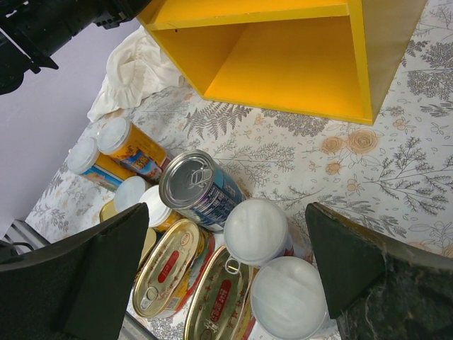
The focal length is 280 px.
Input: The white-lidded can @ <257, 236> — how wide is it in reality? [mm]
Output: Just about 65mm.
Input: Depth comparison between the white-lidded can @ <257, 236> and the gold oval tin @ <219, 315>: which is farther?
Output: The gold oval tin is further away.
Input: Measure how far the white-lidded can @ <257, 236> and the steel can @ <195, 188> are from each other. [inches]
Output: My estimate is 4.5in.
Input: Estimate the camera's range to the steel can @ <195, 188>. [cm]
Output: Estimated at 34.6cm.
